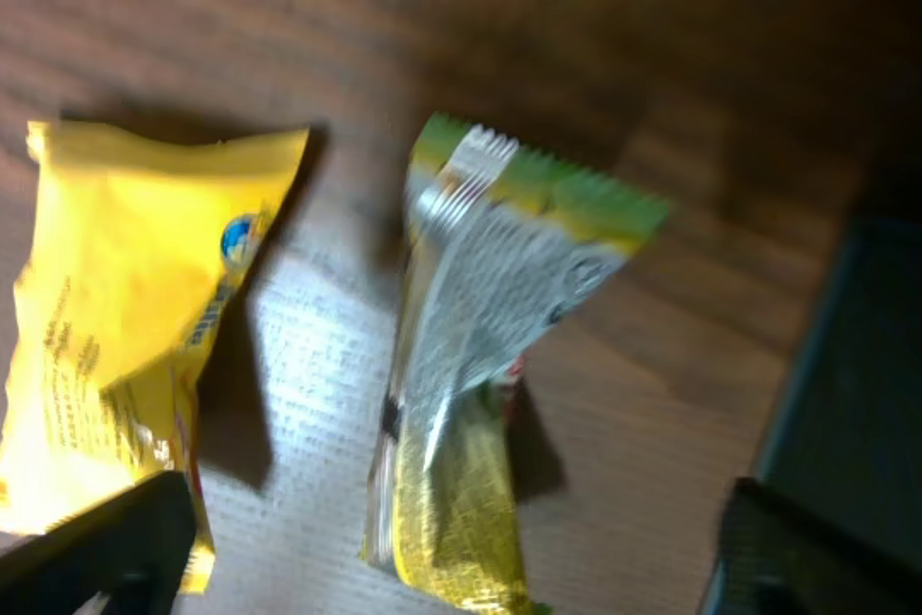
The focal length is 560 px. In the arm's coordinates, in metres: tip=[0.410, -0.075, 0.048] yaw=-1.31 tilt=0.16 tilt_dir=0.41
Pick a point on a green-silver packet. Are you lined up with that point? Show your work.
Green-silver packet: pixel (475, 357)
Spot straight below the gripper: (452, 433)
Error right in the picture: about 0.004 m
Error up in the picture: about 0.020 m
Picture right, in the arm's axes = (cos(yaw), sin(yaw)) = (cos(-1.31), sin(-1.31)) = (0.258, -0.966)
Picture up, in the arm's axes = (-sin(yaw), cos(yaw)) = (0.966, 0.258)
Move = error right * picture right + error up * picture up = 0.004 * (0.258, -0.966) + 0.020 * (0.966, 0.258) = (0.020, 0.001) m
New position = tip + move = (0.410, -0.075) + (0.020, 0.001) = (0.430, -0.074) m
Length of the move = sqrt(0.020^2 + 0.001^2) = 0.02002 m
Lined up (within 0.02 m)? 0.02002 >= 0.02, so no
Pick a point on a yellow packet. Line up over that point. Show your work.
Yellow packet: pixel (118, 325)
Spot straight below the gripper: (452, 433)
Error right in the picture: about -0.068 m
Error up in the picture: about 0.023 m
Picture right, in the arm's axes = (cos(yaw), sin(yaw)) = (cos(-1.31), sin(-1.31)) = (0.258, -0.966)
Picture up, in the arm's axes = (-sin(yaw), cos(yaw)) = (0.966, 0.258)
Move = error right * picture right + error up * picture up = -0.068 * (0.258, -0.966) + 0.023 * (0.966, 0.258) = (0.005, 0.072) m
New position = tip + move = (0.410, -0.075) + (0.005, 0.072) = (0.415, -0.003) m
Length of the move = sqrt(0.005^2 + 0.072^2) = 0.072 m
Lined up before the move (within 0.02 m)? 0.072 >= 0.02, so no
